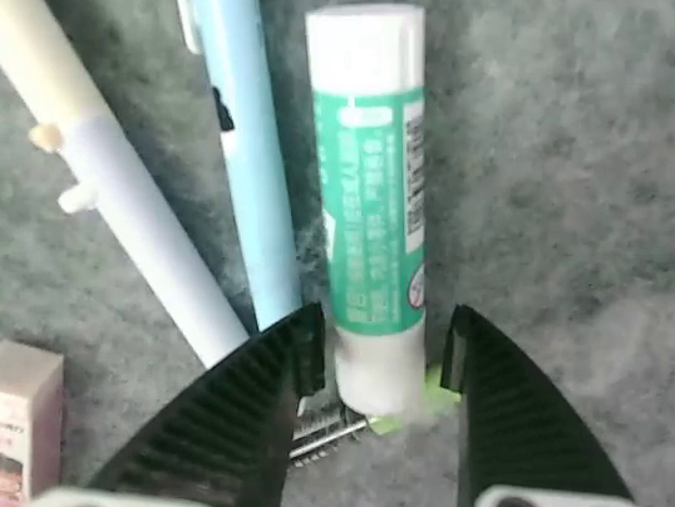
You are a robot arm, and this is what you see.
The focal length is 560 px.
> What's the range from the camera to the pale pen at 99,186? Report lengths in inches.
about 4.6 in
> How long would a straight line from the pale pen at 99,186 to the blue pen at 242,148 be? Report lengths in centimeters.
about 3.2 cm
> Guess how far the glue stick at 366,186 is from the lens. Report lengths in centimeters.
about 10.2 cm
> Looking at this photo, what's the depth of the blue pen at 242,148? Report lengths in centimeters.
about 10.8 cm
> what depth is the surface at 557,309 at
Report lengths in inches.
about 5.1 in
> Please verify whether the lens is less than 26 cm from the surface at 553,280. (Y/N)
Y
